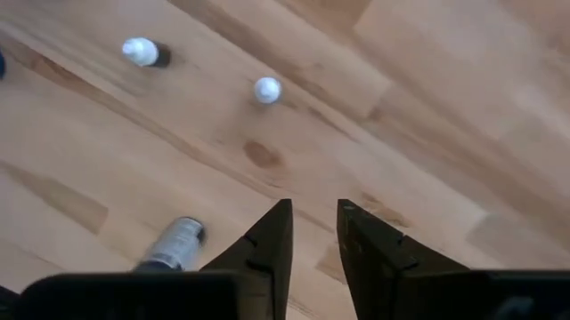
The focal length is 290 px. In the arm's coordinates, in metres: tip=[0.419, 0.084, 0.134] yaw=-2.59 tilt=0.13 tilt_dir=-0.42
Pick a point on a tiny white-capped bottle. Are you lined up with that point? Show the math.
Tiny white-capped bottle: pixel (147, 52)
Where the gripper would land: (315, 141)
Offset right in the image ≈ -0.114 m
Offset up in the image ≈ 0.068 m
Image right, in the arm's axes = (cos(yaw), sin(yaw)) = (cos(-2.59), sin(-2.59)) = (-0.852, -0.524)
Image up, in the arm's axes = (-sin(yaw), cos(yaw)) = (0.524, -0.852)
Move = offset right · image right + offset up · image up = -0.114 · (-0.852, -0.524) + 0.068 · (0.524, -0.852) = (0.133, 0.002) m
Goal = tip + move = (0.419, 0.084) + (0.133, 0.002) = (0.552, 0.086) m
Distance to move = √(0.133² + 0.002²) = 0.133 m
Lined up (within 0.02 m)? 0.133 ≥ 0.02, so no
